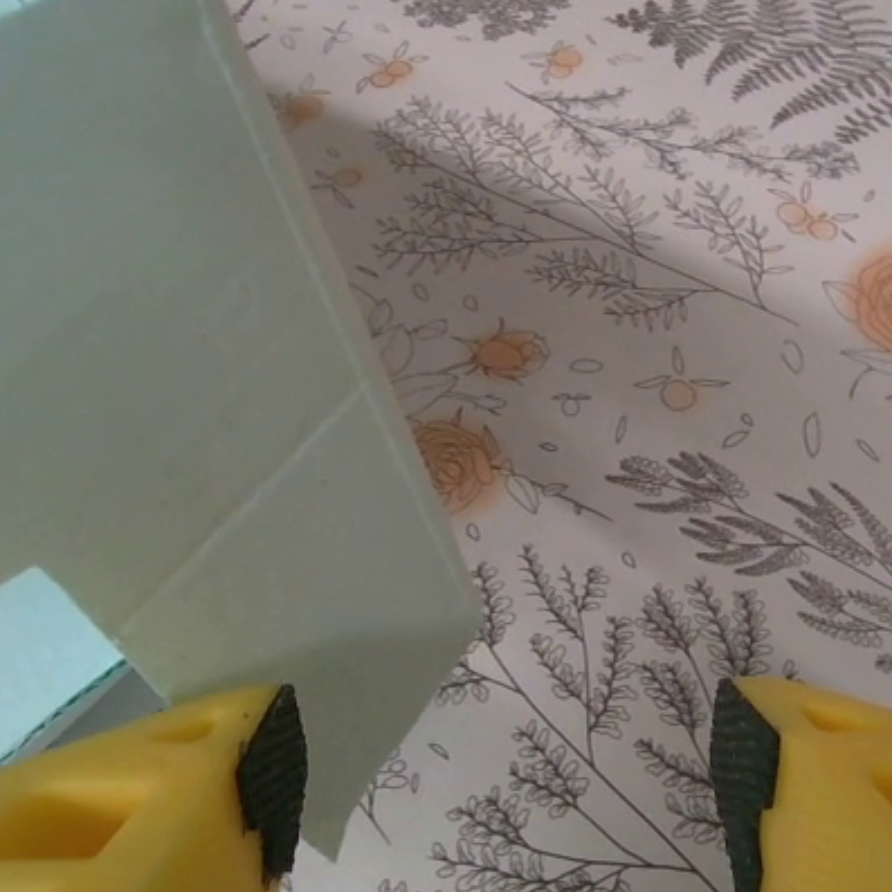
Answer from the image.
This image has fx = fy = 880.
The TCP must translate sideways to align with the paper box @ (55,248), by 0.044 meters to the left.
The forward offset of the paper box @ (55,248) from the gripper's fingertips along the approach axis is 0.013 meters.
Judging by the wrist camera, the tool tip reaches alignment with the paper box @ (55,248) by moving up.
